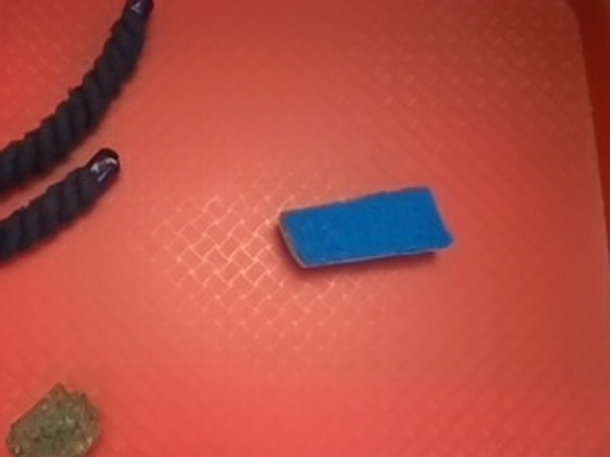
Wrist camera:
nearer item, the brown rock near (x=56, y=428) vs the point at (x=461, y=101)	brown rock near (x=56, y=428)
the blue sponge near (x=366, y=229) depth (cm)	29.9
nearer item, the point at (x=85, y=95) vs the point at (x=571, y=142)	point at (x=85, y=95)
